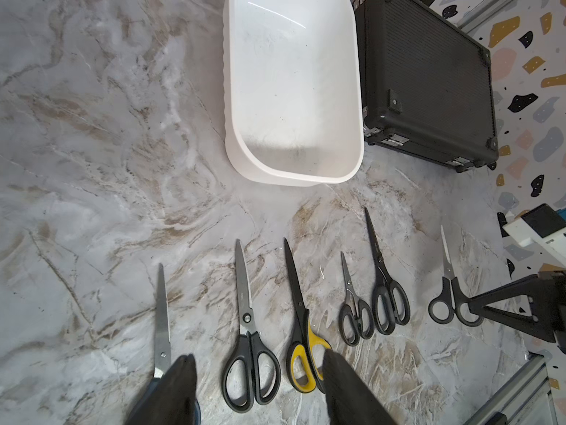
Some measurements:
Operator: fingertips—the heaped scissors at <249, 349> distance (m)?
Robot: About 0.188 meters straight-line.
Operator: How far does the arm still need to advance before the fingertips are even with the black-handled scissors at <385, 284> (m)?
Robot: Close to 0.224 meters.
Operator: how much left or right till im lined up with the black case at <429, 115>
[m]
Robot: It comes to 0.240 meters right.
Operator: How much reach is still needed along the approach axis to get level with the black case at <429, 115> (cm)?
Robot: Roughly 31.8 centimeters ahead of the tips.
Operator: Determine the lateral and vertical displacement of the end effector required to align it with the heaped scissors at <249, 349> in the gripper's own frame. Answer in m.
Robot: The sideways and vertical offset from the gripper's axis to the heaped scissors at <249, 349> is 0.013 meters left and 0.145 meters down.
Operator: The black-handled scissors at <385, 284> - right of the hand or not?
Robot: Yep
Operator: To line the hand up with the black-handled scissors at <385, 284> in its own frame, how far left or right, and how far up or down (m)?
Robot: Move the gripper 0.183 meters right and 0.148 meters down.
